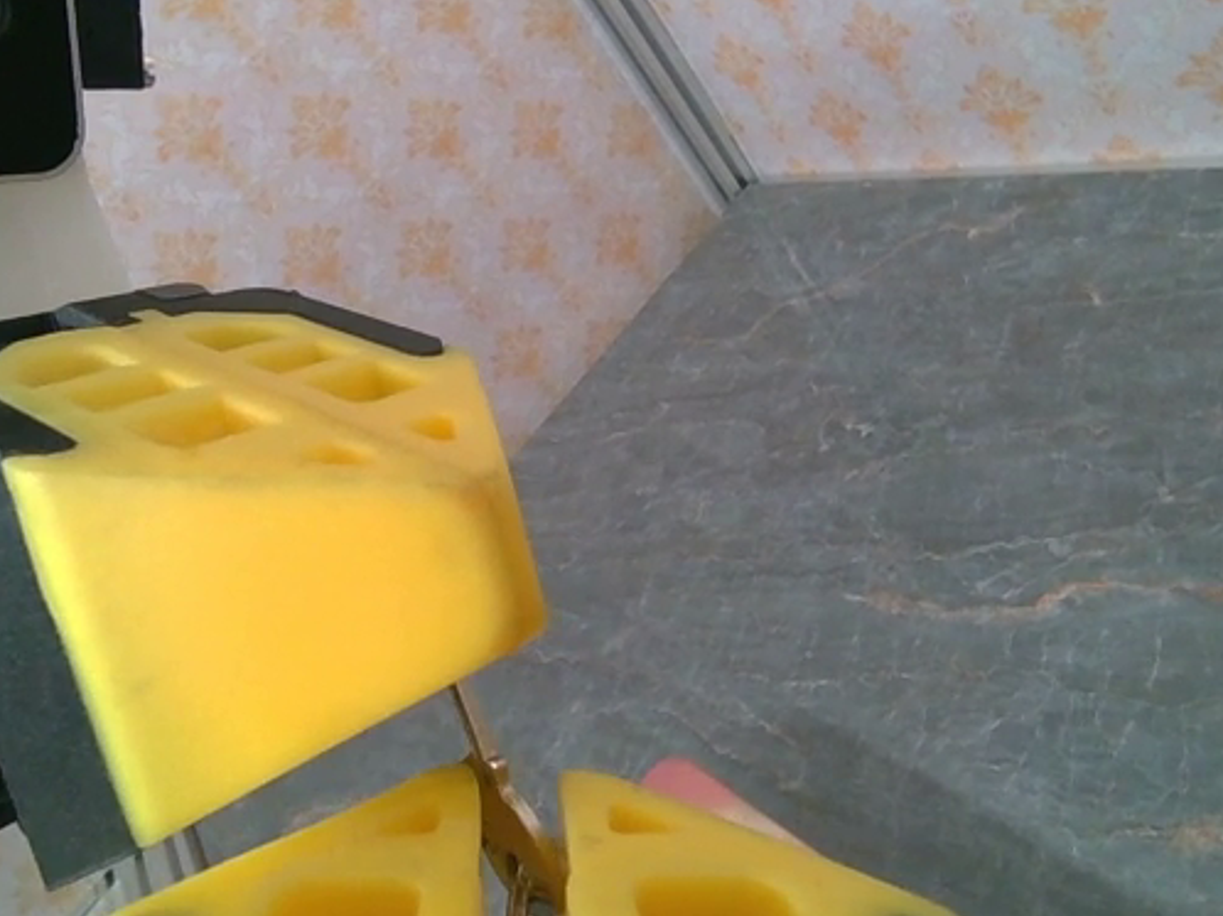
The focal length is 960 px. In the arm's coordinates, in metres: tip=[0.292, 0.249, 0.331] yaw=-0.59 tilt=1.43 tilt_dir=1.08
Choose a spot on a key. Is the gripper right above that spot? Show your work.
Key: pixel (502, 804)
Going straight down, the gripper lands at: (532, 817)
Offset right in the picture ~ 0.001 m
Offset up in the picture ~ -0.003 m
Picture right, in the arm's axes = (cos(yaw), sin(yaw)) = (cos(-0.59), sin(-0.59)) = (0.831, -0.556)
Picture up, in the arm's axes = (-sin(yaw), cos(yaw)) = (0.556, 0.831)
Move = offset right * picture right + offset up * picture up = 0.001 * (0.831, -0.556) + (-0.003) * (0.556, 0.831) = (-0.001, -0.003) m
New position = tip + move = (0.292, 0.249) + (-0.001, -0.003) = (0.291, 0.246) m
Length of the move = sqrt((-0.001)**2 + (-0.003)**2) = 0.003 m
Lined up (within 0.02 m)? 0.003 < 0.02, so yes
